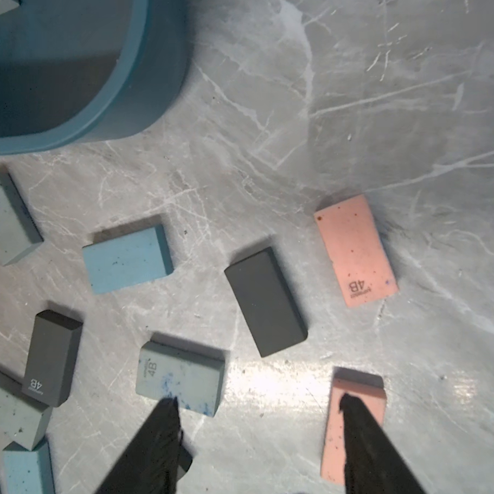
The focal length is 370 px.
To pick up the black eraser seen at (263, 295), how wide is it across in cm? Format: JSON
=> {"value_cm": 2.5}
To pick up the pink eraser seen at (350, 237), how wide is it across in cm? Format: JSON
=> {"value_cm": 2.3}
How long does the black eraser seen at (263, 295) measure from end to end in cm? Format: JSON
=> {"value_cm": 4.5}
